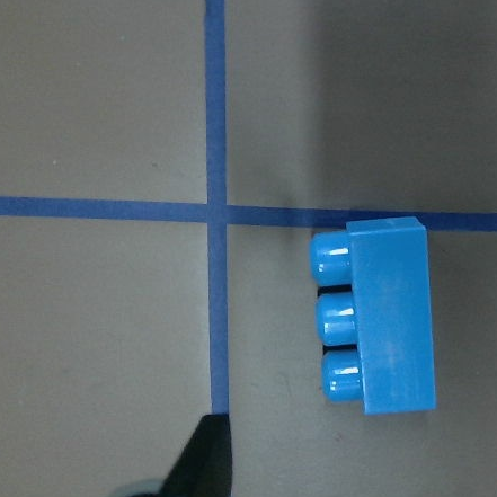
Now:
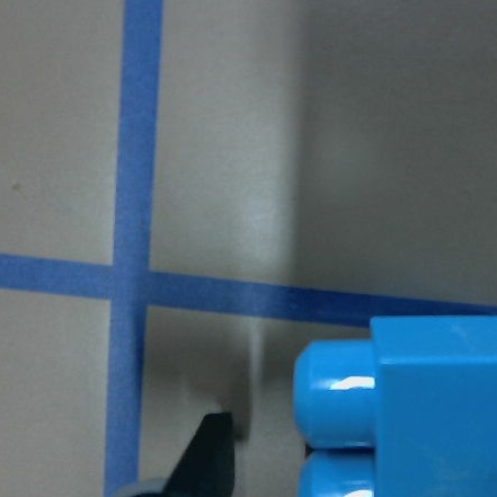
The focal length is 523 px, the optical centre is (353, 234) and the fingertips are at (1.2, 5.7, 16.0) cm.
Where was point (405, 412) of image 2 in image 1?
[363, 261]
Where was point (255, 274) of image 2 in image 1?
[285, 203]
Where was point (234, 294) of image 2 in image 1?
[275, 215]
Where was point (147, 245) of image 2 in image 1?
[225, 191]
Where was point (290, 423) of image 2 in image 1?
[309, 279]
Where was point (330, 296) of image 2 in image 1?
[327, 213]
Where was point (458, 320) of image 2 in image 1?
[392, 219]
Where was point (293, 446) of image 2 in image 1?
[311, 291]
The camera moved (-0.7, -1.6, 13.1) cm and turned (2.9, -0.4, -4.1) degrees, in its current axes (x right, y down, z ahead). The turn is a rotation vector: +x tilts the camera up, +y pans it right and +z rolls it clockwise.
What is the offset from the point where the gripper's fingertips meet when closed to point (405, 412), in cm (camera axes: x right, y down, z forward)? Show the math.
Same point in image 1: (363, 261)
Lens distortion: small
Corrected for the turn = (363, 261) rotated by (-2.9, 0.4, 4.1) degrees = (364, 288)
Parallax in y = 288 - 412 = -124 px
Pixels from centre = 288 - 234 = 54 px
Depth = (focal length × move down - pixels from centre × move ahead) / parallax = (523 × (-1.6) - 54 × 13.1) / (-124) = (-836.8 - 707.4) / (-124) = -1544.2 / (-124) = 12.5 cm
Right of the camera = (x - centre x) × depth / focal length = (405 - 353) × 12.5 / 523 = 1.2 cm
Down from the camera = (y - centre y) × depth / focal length = (412 - 234) × 12.5 / 523 = 4.3 cm
From the fingertips = (right, down, depth) - fingertips = (1.2, 4.3, 12.5) - (1.2, 5.7, 16.0) = (0.0, -1.4, -3.5) cm
Between the fingers? no
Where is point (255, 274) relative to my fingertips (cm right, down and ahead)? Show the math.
Same point in image 1: (285, 203)
Lens distortion: small
Corrected for the turn = (285, 203) rotated by (-2.9, 0.4, 4.1) degrees = (290, 225)
Parallax in y = 225 - 274 = -49 px
Pixels from centre = 225 - 234 = -9 px
Depth = (focal length × move down - pixels from centre × move ahead) / parallax = (523 × (-1.6) - (-9) × 13.1) / (-49) = (-836.8 - (-117.9)) / (-49) = -718.9 / (-49) = 14.7 cm
Right of the camera = (x - centre x) × depth / focal length = (255 - 353) × 14.7 / 523 = -2.8 cm
Down from the camera = (y - centre y) × depth / focal length = (274 - 234) × 14.7 / 523 = 1.1 cm
From the fingertips = (right, down, depth) - fingertips = (-2.8, 1.1, 14.7) - (1.2, 5.7, 16.0) = (-4.0, -4.6, -1.3) cm
Between the fingers? no
